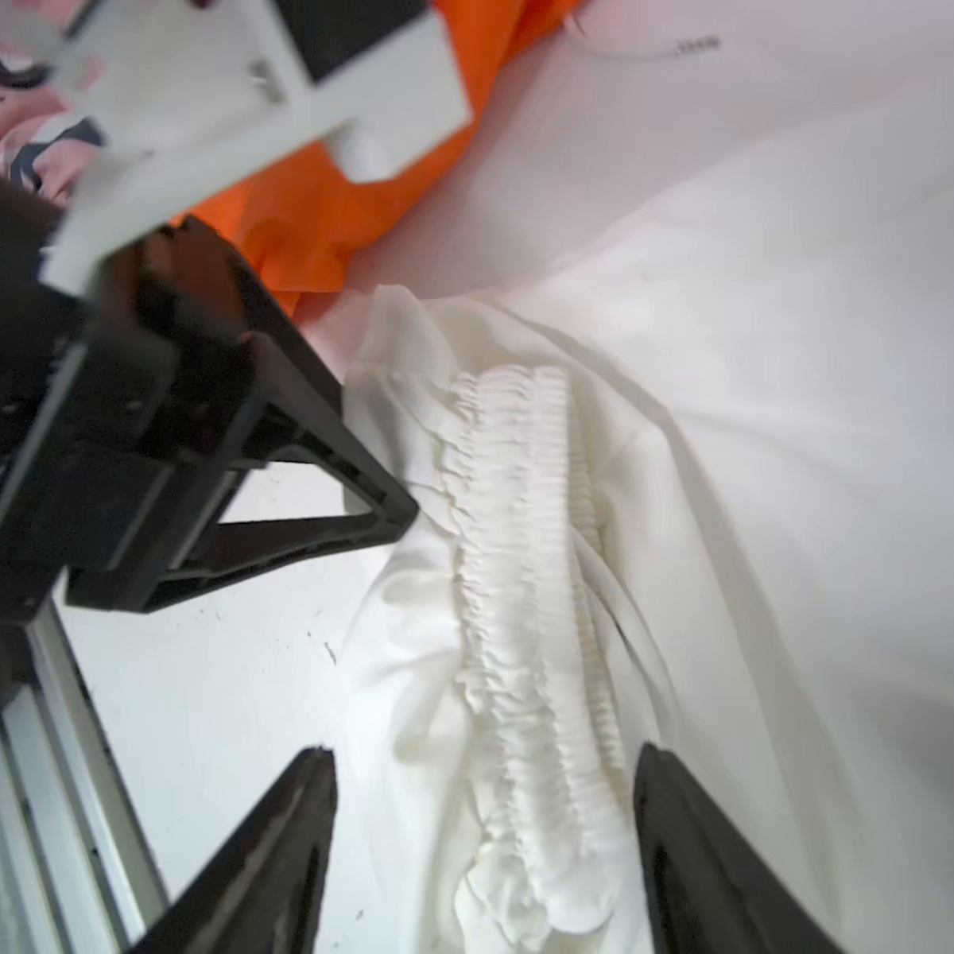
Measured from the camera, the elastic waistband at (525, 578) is 0.153 metres away.
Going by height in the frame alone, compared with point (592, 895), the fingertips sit higher.
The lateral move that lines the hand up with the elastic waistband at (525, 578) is 0.014 metres right.
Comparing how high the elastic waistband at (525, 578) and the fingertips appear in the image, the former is higher.
